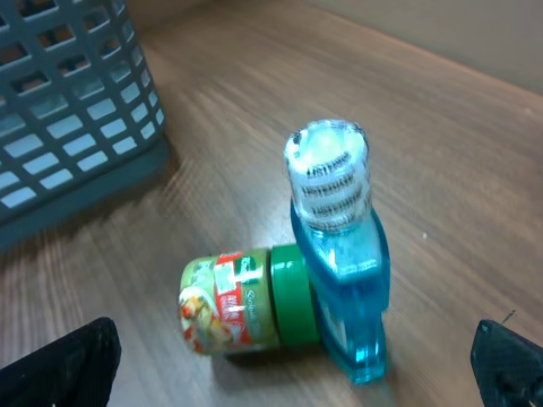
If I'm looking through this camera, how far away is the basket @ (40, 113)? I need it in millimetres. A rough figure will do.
In camera coordinates, the basket @ (40, 113) has a depth of 321mm.
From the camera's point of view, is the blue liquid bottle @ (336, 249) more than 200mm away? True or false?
False
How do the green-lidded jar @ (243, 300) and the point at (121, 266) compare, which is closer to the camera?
Depth-wise, of the green-lidded jar @ (243, 300) and the point at (121, 266), the nearer is the green-lidded jar @ (243, 300).
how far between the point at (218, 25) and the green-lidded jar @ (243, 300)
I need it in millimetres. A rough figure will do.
In the real scene, the point at (218, 25) and the green-lidded jar @ (243, 300) are separated by 599mm, point to point.
